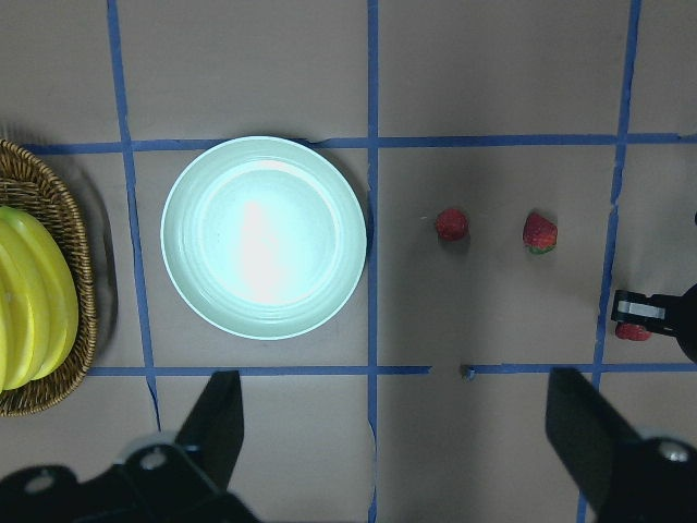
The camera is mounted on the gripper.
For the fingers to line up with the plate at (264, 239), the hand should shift 111mm left.
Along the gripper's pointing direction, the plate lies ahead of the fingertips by 345mm.
